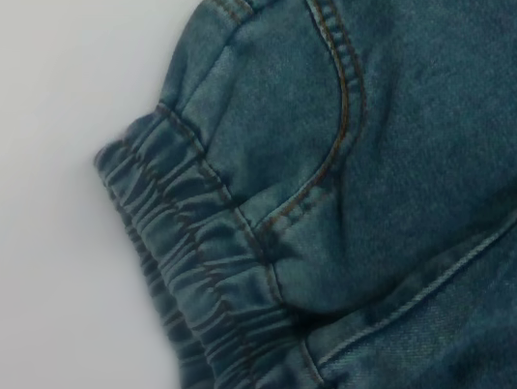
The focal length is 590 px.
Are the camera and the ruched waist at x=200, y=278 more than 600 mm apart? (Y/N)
N
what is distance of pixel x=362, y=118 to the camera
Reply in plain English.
Measured from the camera, pixel x=362, y=118 is 247 mm away.
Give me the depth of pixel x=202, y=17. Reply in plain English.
The distance between the lens and pixel x=202, y=17 is 258 mm.
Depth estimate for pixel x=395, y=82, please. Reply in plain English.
Measured from the camera, pixel x=395, y=82 is 246 mm away.
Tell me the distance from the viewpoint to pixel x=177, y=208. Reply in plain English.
As far as I can tell, pixel x=177, y=208 is 251 mm from the camera.
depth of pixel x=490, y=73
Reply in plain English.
Pixel x=490, y=73 appears at a camera distance of 243 mm.
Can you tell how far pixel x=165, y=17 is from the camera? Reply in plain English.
The depth of pixel x=165, y=17 is 269 mm.
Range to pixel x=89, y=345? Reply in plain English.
The depth at pixel x=89, y=345 is 263 mm.
